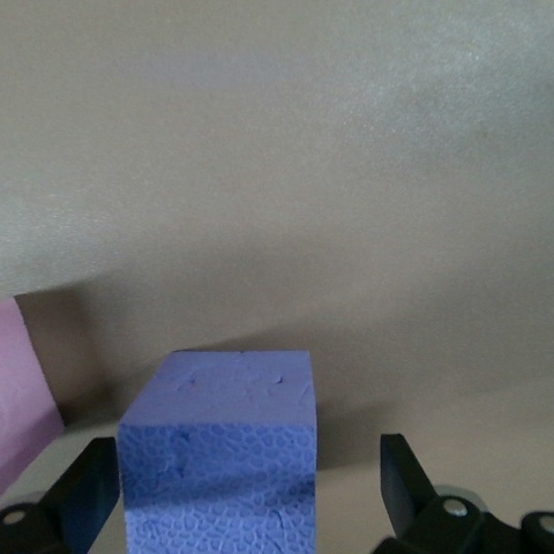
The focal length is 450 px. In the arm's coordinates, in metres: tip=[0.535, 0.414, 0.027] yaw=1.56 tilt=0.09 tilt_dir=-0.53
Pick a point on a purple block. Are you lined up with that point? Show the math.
Purple block: pixel (221, 455)
Spot straight below the gripper: (250, 441)
Gap right in the image ≈ -0.005 m
Gap up in the image ≈ 0.016 m (as if seen from straight overhead; perspective puts the point's pixel below the landing spot)
Image right, in the arm's axes = (cos(yaw), sin(yaw)) = (cos(1.56), sin(1.56)) = (0.011, 1.000)
Image up, in the arm's axes = (-sin(yaw), cos(yaw)) = (-1.000, 0.011)
Move = gap right × image right + gap up × image up = -0.005 × (0.011, 1.000) + 0.016 × (-1.000, 0.011) = (-0.016, -0.005) m
Target = tip + move = (0.535, 0.414) + (-0.016, -0.005) = (0.519, 0.409) m
Distance to move = √((-0.016)² + (-0.005)²) = 0.017 m
Lined up (within 0.02 m)? 0.017 < 0.02, so yes
